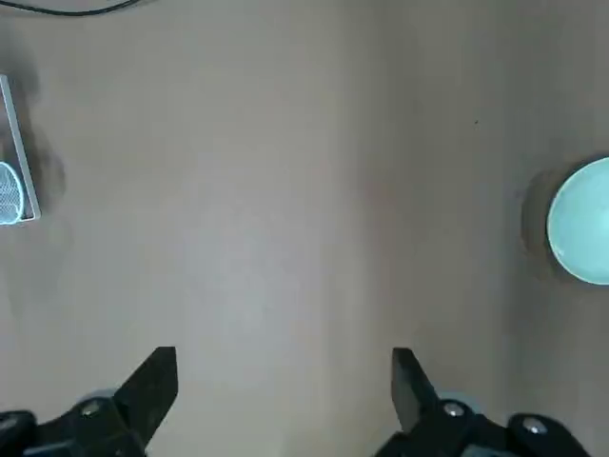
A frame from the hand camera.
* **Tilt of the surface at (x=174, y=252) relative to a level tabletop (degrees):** 0
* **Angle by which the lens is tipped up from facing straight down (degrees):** 7
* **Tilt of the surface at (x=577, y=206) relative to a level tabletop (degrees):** 1
